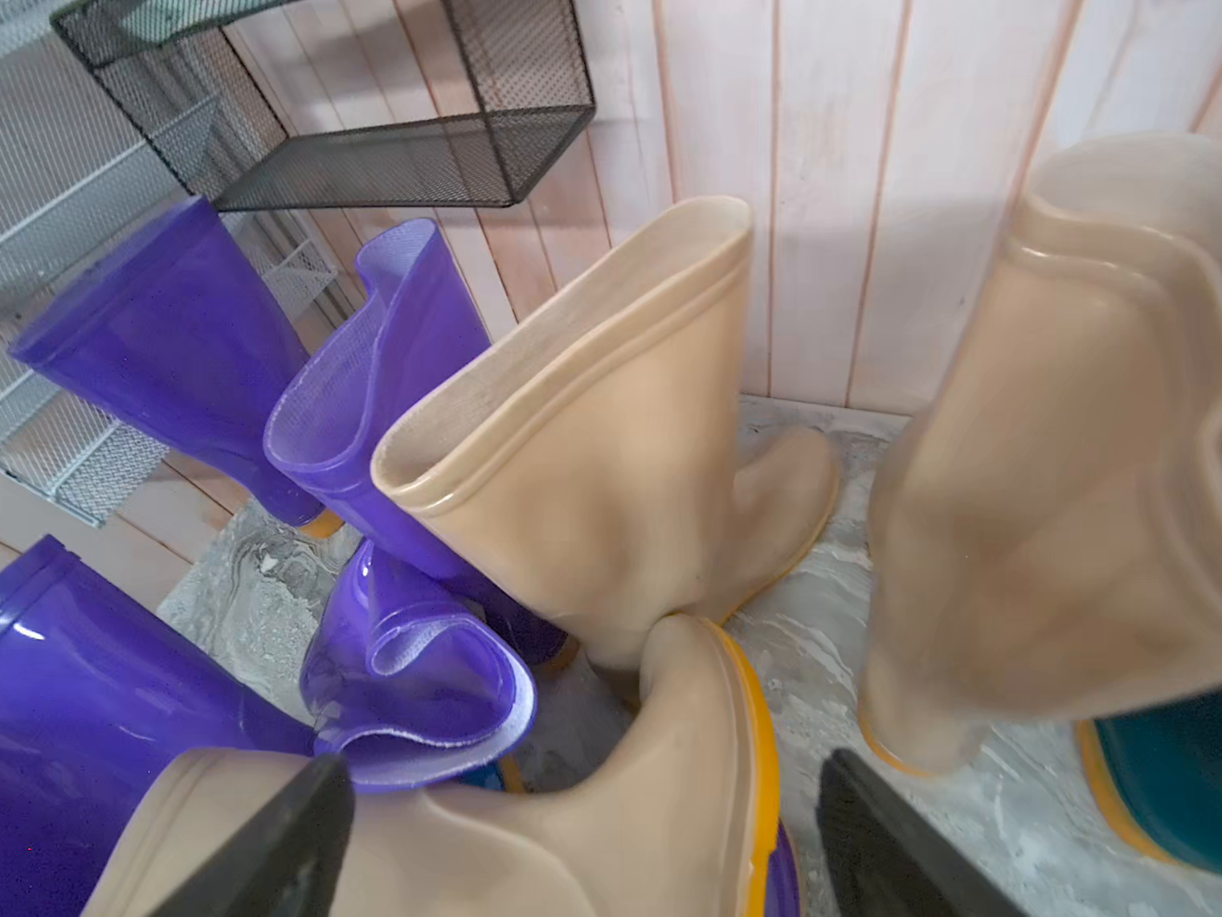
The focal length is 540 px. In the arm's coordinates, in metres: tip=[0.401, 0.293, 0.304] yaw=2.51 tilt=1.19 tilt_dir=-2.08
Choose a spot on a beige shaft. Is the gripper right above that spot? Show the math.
Beige shaft: pixel (1130, 520)
Going straight down, the gripper lands at: (698, 878)
Offset right in the picture ≈ 0.131 m
Offset up in the picture ≈ 0.060 m
Picture right, in the arm's axes = (cos(yaw), sin(yaw)) = (cos(2.51), sin(2.51)) = (-0.807, 0.590)
Picture up, in the arm's axes = (-sin(yaw), cos(yaw)) = (-0.590, -0.807)
Move = offset right · picture right + offset up · picture up = 0.131 · (-0.807, 0.590) + 0.060 · (-0.590, -0.807) = (-0.141, 0.029) m
Target = tip + move = (0.401, 0.293) + (-0.141, 0.029) = (0.260, 0.322) m
Distance to move = √((-0.141)² + 0.029²) = 0.144 m
Lined up (within 0.02 m)? 0.144 ≥ 0.02, so no
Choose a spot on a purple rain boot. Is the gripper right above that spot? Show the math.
Purple rain boot: pixel (413, 336)
Going straight down, the gripper lands at: (698, 878)
Offset right in the picture ≈ -0.087 m
Offset up in the picture ≈ 0.175 m
Picture right, in the arm's axes = (cos(yaw), sin(yaw)) = (cos(2.51), sin(2.51)) = (-0.807, 0.590)
Picture up, in the arm's axes = (-sin(yaw), cos(yaw)) = (-0.590, -0.807)
Move = offset right · picture right + offset up · picture up = -0.087 · (-0.807, 0.590) + 0.175 · (-0.590, -0.807) = (-0.033, -0.193) m
Target = tip + move = (0.401, 0.293) + (-0.033, -0.193) = (0.368, 0.100) m
Distance to move = √((-0.033)² + (-0.193)²) = 0.196 m
Lined up (within 0.02 m)? 0.196 ≥ 0.02, so no
